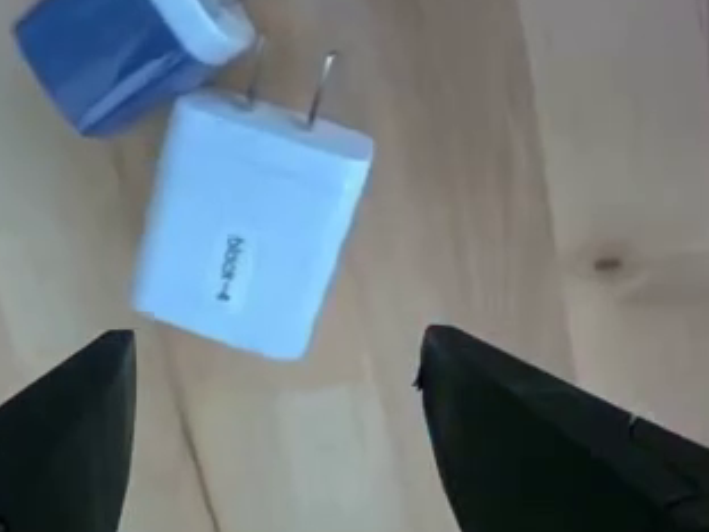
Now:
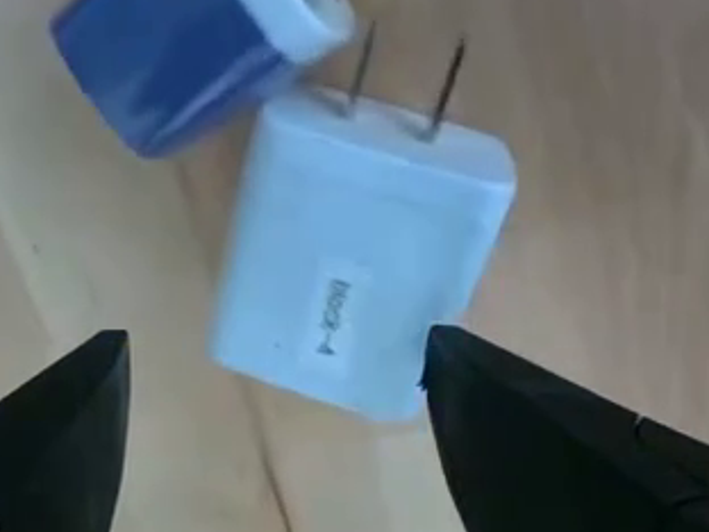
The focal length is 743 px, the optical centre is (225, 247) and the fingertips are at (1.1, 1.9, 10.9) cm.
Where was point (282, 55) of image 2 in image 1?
[194, 58]
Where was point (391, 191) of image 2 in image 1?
[277, 166]
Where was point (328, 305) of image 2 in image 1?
[225, 258]
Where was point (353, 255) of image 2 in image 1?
[249, 218]
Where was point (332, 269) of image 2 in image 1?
[231, 229]
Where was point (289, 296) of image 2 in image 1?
[198, 255]
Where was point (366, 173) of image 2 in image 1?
[259, 152]
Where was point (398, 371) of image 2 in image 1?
[285, 315]
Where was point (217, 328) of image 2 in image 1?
[138, 282]
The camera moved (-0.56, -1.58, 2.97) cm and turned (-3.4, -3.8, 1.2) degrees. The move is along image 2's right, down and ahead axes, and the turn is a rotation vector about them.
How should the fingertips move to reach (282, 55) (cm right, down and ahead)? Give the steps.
In image 1: (194, 58)
Lens distortion: small
With the camera's turn undone = (194, 58) rotated by (3.4, 3.8, -1.2) degrees = (239, 11)
Parallax in y = 11 - 55 = -44 px
Pixels from centre = 11 - 247 = -236 px
Depth = (focal length * move down - pixels from centre * move ahead) / parallax = (743 * (-1.58) - (-236) * 2.97) / (-44) = (-1173.94 - (-700.92)) / (-44) = -473.02 / (-44) = 10.8 cm
Right of the camera = (x - centre x) * depth / focal length = (282 - 225) * 10.8 / 743 = 0.8 cm
Down from the camera = (y - centre y) * depth / focal length = (55 - 247) * 10.8 / 743 = -2.8 cm
From the fingertips = (right, down, depth) - fingertips = (0.8, -2.8, 10.8) - (1.1, 1.9, 10.9) = (-0.3, -4.7, -0.1) cm
Would the fingertips close on that exact spot? no
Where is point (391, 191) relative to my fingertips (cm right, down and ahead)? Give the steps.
In image 1: (277, 166)
Lens distortion: small
With the camera's turn undone = (277, 166) rotated by (3.4, 3.8, -1.2) degrees = (325, 119)
Parallax in y = 119 - 191 = -72 px
Pixels from centre = 119 - 247 = -128 px
Depth = (focal length * move down - pixels from centre * move ahead) / parallax = (743 * (-1.58) - (-128) * 2.97) / (-72) = (-1173.94 - (-380.16)) / (-72) = -793.78 / (-72) = 11.0 cm
Right of the camera = (x - centre x) * depth / focal length = (391 - 225) * 11.0 / 743 = 2.5 cm
Down from the camera = (y - centre y) * depth / focal length = (191 - 247) * 11.0 / 743 = -0.8 cm
From the fingertips = (right, down, depth) - fingertips = (2.5, -0.8, 11.0) - (1.1, 1.9, 10.9) = (1.4, -2.7, 0.1) cm
Would the fingertips close on that exact spot? no
